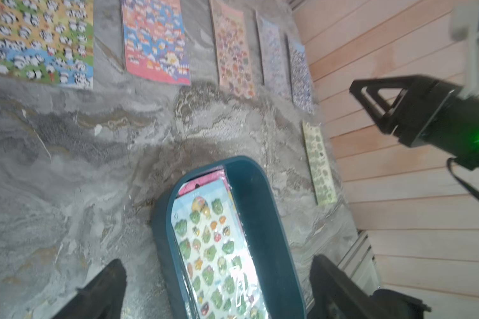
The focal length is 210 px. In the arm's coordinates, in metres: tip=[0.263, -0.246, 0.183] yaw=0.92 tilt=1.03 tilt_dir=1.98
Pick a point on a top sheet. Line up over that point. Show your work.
Top sheet: pixel (216, 258)
Where the gripper would land: (115, 249)
Gap right in the image ≈ 0.115 m
Gap up in the image ≈ -0.013 m
Image right, in the arm's axes = (cos(yaw), sin(yaw)) = (cos(0.92), sin(0.92)) = (0.606, 0.796)
Image up, in the arm's axes = (-sin(yaw), cos(yaw)) = (-0.796, 0.606)
Move = gap right × image right + gap up × image up = 0.115 × (0.606, 0.796) + (-0.013) × (-0.796, 0.606) = (0.080, 0.084) m
Target = tip + move = (0.263, -0.246) + (0.080, 0.084) = (0.343, -0.162) m
Length of the move = √(0.080² + 0.084²) = 0.116 m
Lined up already (within 0.02 m)? 0.116 ≥ 0.02, so no
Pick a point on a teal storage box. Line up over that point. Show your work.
Teal storage box: pixel (262, 214)
Where the gripper would land: (115, 249)
Gap right in the image ≈ 0.179 m
Gap up in the image ≈ 0.038 m
Image right, in the arm's axes = (cos(yaw), sin(yaw)) = (cos(0.92), sin(0.92)) = (0.606, 0.796)
Image up, in the arm's axes = (-sin(yaw), cos(yaw)) = (-0.796, 0.606)
Move = gap right × image right + gap up × image up = 0.179 × (0.606, 0.796) + 0.038 × (-0.796, 0.606) = (0.078, 0.166) m
Target = tip + move = (0.263, -0.246) + (0.078, 0.166) = (0.341, -0.080) m
Length of the move = √(0.078² + 0.166²) = 0.183 m
Lined up already (within 0.02 m)? 0.183 ≥ 0.02, so no
